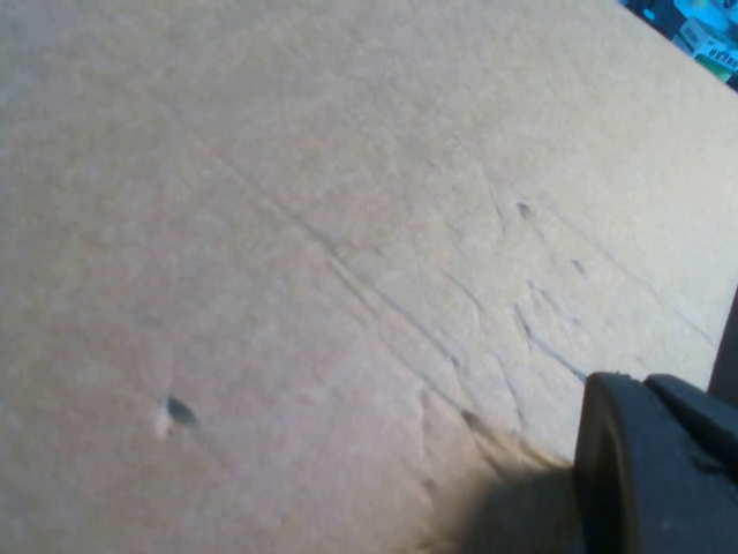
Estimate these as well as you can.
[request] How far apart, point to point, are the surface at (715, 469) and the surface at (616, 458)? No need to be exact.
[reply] about 1 centimetre
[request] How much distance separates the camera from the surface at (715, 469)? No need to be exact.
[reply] about 9 centimetres
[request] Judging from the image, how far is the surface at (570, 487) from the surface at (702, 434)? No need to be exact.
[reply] about 3 centimetres
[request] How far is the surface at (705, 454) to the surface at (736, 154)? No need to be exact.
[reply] about 18 centimetres
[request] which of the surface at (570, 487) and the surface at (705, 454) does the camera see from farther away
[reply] the surface at (570, 487)
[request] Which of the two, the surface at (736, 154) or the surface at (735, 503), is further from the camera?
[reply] the surface at (736, 154)
